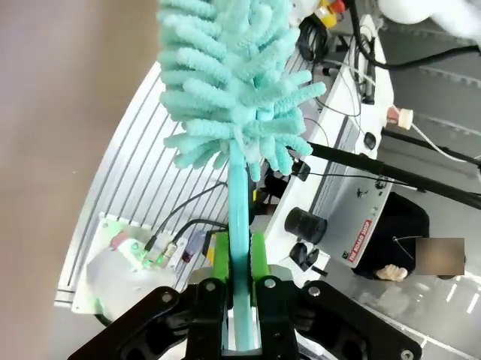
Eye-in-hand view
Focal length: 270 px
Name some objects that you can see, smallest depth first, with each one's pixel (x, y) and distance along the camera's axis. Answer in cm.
1. coiled black cable: [312, 40], 73.2 cm
2. black cylindrical speaker: [307, 226], 75.4 cm
3. silver laptop: [356, 208], 88.5 cm

